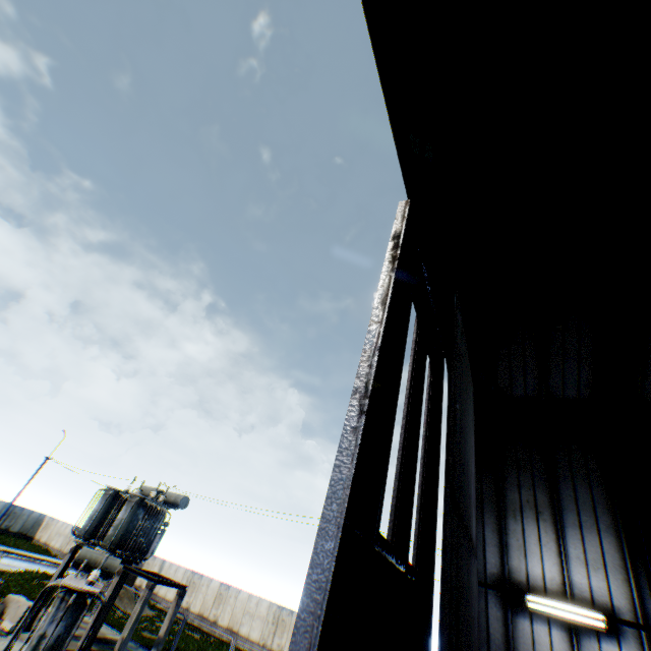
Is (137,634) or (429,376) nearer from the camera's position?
(429,376)

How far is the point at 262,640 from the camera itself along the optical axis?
27812 millimetres

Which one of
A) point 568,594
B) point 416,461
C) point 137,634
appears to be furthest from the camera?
point 137,634

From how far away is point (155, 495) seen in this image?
21.5 m

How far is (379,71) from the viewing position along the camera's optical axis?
15.9 feet

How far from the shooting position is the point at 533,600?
8.71m

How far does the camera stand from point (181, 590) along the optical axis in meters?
16.3

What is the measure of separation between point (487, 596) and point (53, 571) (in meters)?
43.3

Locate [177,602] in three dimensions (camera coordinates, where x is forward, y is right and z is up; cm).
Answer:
(1600, -728, -1362)

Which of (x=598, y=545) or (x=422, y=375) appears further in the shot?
(x=598, y=545)

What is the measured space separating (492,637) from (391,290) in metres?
10.7

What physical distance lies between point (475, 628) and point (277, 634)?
30.7m

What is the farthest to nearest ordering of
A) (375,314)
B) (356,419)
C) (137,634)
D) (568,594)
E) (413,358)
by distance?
(137,634) > (568,594) > (413,358) > (375,314) > (356,419)

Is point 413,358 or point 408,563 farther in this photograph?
point 413,358

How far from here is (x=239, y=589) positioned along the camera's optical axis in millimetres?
31203

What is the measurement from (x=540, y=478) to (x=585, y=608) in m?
3.08

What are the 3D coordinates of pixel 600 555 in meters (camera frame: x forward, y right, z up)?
(8.84, 7.47, -6.25)

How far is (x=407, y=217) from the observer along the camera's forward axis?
583 cm

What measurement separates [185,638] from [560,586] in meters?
28.8

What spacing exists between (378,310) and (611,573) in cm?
1048

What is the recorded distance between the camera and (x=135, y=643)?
19109 millimetres

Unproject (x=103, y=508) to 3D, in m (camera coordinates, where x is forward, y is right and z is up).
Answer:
(19.06, -13.02, -10.69)

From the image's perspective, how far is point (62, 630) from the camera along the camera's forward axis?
37.2ft
